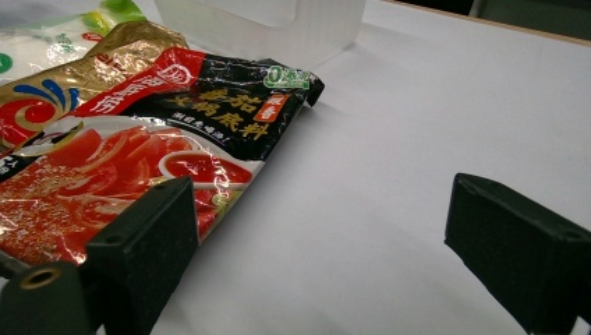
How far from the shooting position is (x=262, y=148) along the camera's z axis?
183mm

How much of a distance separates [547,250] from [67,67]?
0.318 meters

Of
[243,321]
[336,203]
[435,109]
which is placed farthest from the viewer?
[435,109]

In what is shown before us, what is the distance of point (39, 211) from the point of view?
0.140 meters

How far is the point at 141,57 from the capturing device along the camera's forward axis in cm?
26.1

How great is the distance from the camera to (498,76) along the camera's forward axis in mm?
288

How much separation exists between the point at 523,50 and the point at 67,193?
1.386 feet

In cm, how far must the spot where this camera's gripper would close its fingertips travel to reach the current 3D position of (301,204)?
7.5

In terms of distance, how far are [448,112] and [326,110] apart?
0.100 metres

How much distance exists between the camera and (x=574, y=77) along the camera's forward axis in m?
0.285

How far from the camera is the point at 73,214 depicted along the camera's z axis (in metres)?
0.140

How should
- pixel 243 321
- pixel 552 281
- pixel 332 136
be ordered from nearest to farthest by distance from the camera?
pixel 552 281
pixel 243 321
pixel 332 136

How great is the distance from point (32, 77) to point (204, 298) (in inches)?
8.94

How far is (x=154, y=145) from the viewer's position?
173 mm

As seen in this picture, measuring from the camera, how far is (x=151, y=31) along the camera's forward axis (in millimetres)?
280

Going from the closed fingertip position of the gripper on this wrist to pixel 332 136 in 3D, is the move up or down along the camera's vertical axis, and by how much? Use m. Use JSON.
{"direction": "up", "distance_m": 0.033}

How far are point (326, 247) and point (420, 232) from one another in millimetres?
54

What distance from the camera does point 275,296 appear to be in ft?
0.483

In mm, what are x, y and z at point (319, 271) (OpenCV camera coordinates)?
(13, 53, 156)

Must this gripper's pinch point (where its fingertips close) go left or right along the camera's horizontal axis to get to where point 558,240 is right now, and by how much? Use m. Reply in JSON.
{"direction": "right", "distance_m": 0.046}

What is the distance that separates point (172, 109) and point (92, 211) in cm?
8.4

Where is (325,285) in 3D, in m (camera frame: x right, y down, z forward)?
(0.016, 0.058, 0.151)

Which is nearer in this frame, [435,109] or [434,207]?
[434,207]

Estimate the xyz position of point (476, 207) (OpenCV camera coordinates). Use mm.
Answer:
(52, 11, 85)

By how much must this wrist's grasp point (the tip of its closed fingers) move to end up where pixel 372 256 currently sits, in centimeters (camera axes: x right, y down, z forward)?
(3.3, 3.9, 4.9)

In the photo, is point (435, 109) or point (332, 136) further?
point (435, 109)
